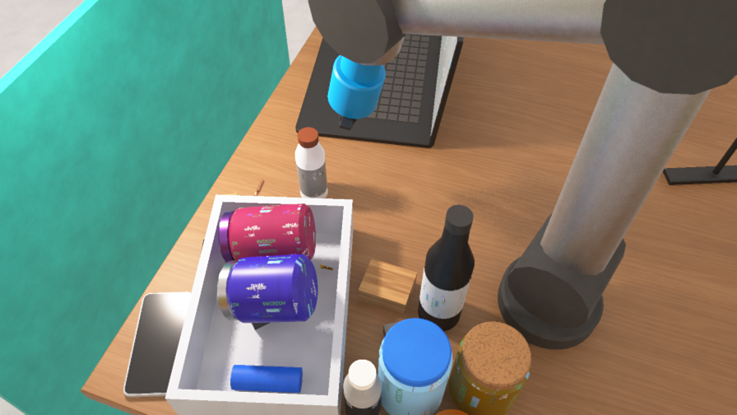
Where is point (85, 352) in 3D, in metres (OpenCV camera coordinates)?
(-0.559, 0.286, 1.175)

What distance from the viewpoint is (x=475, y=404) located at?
70.6cm

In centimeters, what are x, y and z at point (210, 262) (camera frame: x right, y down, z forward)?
(-21.6, 7.5, 81.4)

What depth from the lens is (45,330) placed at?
1.042m

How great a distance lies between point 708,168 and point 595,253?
1.518 feet

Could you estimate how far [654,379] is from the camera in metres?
0.782

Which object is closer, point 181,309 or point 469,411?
point 469,411

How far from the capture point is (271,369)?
0.754 meters

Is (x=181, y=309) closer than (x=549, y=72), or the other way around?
(x=181, y=309)

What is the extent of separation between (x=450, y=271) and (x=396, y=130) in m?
0.396

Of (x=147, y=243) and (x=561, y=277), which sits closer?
(x=561, y=277)

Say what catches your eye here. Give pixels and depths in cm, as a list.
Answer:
- bottle (311, 165): 88.1 cm
- jar (268, 289): 71.0 cm
- phone (155, 343): 80.0 cm

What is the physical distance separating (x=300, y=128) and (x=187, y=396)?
0.508 metres

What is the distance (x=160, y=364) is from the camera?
0.782 metres

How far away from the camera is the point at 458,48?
2.793ft

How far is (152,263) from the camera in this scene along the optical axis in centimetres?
132.9

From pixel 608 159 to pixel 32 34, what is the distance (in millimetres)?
2450

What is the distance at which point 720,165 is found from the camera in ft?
3.152
